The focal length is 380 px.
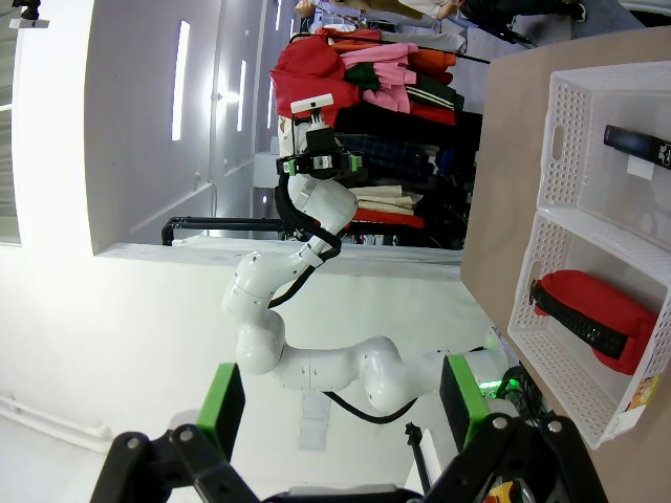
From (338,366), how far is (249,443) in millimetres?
2064

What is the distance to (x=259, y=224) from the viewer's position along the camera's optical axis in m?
2.194

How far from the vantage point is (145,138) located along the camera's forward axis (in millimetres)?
2384

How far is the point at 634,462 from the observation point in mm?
316

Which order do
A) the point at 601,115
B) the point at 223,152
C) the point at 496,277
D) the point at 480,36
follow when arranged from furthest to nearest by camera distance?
the point at 223,152 > the point at 480,36 > the point at 496,277 > the point at 601,115

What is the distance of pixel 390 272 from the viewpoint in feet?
6.182

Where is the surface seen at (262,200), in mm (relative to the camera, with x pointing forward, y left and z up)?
(5563, 1151, 870)

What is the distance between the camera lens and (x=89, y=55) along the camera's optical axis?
1500 mm

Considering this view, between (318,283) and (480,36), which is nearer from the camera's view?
(318,283)

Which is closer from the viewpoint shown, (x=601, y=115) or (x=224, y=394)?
(x=224, y=394)

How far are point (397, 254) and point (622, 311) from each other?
71.50 inches

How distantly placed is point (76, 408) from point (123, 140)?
6.652ft

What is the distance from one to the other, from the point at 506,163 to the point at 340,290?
122.8cm

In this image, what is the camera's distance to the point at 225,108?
397.8 cm

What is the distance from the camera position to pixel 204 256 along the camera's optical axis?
201.5 centimetres

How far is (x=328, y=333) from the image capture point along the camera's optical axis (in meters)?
1.940

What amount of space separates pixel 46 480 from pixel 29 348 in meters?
1.102

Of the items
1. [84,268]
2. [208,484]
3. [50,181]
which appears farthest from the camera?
[84,268]

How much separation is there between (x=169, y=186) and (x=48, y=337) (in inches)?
61.35

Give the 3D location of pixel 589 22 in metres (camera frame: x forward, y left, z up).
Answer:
(1.224, -1.147, 1.085)

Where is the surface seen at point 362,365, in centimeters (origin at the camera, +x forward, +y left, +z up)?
(91.7, -5.6, -26.3)

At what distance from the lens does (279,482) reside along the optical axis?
2.667 meters

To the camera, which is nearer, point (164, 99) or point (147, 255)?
point (147, 255)
